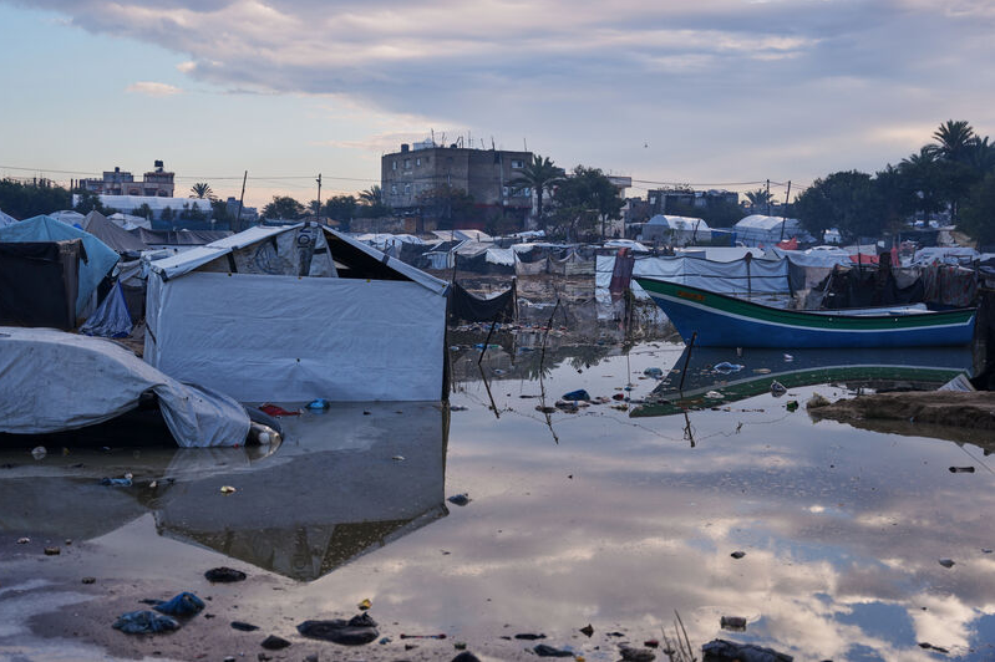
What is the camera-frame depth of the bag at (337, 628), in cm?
664.0
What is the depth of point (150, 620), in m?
6.680
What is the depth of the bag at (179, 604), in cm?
862.1
